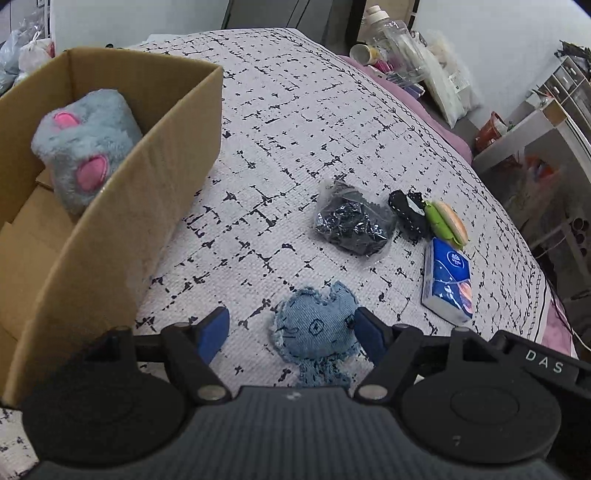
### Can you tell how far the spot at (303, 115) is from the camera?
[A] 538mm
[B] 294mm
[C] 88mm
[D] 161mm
[B] 294mm

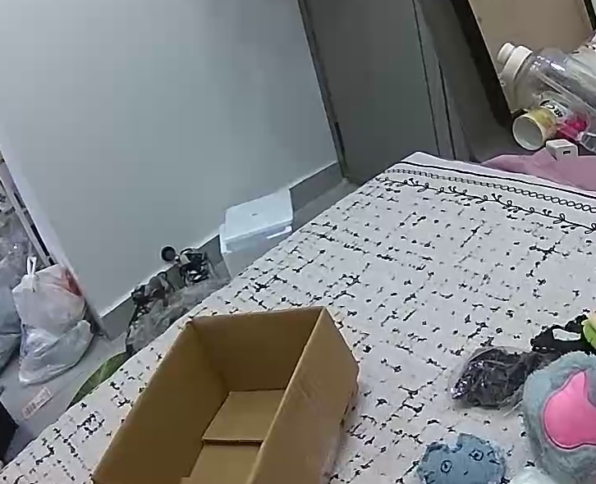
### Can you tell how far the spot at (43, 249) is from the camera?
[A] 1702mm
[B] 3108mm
[A] 1702mm

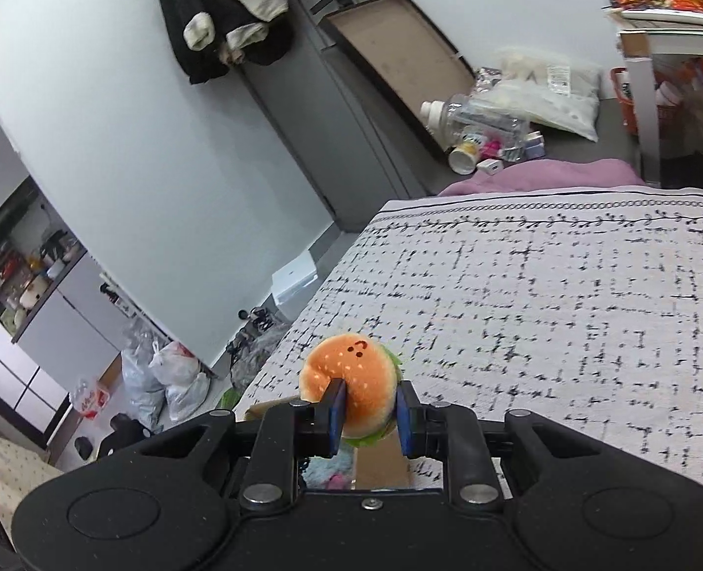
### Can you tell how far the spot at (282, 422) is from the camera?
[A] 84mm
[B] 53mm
[A] 84mm

